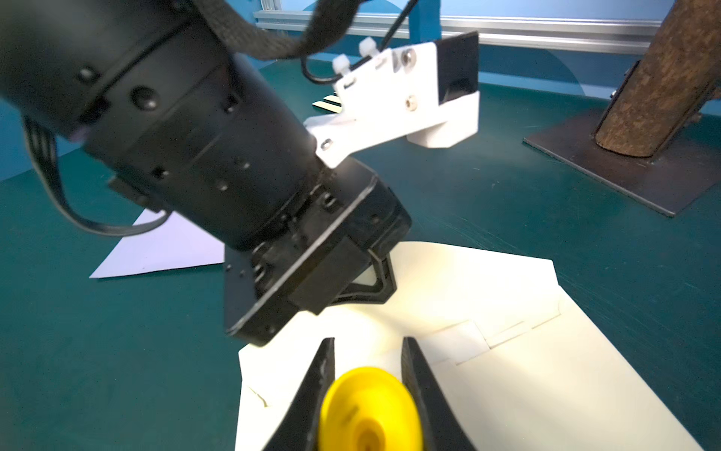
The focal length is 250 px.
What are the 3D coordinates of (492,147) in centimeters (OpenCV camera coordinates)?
(17.2, -7.6, 32.8)

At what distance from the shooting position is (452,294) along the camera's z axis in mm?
190

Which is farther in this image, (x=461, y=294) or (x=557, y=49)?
(x=557, y=49)

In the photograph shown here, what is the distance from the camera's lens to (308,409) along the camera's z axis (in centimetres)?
7.0

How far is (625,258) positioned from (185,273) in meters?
0.369

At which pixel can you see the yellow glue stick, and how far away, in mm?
(370, 409), 73 mm

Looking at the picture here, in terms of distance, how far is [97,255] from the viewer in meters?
0.241

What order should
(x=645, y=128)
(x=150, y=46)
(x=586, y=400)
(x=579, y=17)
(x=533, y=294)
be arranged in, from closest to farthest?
(x=150, y=46) → (x=586, y=400) → (x=533, y=294) → (x=645, y=128) → (x=579, y=17)

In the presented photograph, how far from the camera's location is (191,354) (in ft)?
0.566

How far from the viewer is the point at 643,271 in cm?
19.5

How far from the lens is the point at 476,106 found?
0.127 metres

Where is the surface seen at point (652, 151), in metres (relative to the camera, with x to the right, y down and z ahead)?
(0.308, -0.058, 0.265)

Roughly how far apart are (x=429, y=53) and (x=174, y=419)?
228 millimetres

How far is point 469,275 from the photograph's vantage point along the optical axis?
20.0 cm

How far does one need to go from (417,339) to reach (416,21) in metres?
0.169

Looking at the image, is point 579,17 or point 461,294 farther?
point 579,17

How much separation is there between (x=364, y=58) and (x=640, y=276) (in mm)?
252

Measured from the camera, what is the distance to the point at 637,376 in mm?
148
